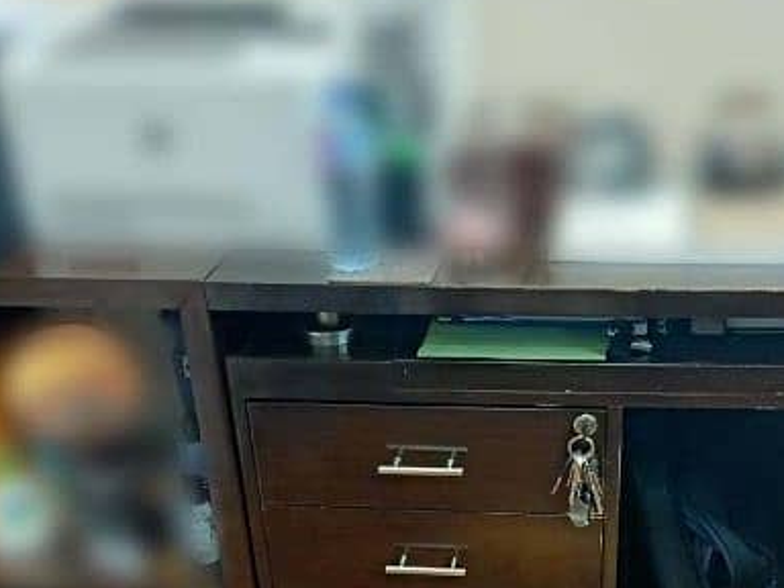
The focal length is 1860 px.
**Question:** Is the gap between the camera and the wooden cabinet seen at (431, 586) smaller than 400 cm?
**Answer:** Yes

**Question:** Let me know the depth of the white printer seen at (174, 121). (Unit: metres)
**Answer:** About 2.077 m.

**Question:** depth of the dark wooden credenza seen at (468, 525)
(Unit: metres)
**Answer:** 2.323 m or so.

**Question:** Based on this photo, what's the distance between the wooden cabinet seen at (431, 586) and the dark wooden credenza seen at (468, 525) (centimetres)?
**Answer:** About 10.6 cm apart.

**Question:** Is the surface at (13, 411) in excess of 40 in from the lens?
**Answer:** Yes

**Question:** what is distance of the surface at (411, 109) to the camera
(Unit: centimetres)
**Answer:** 208.3 cm or so.

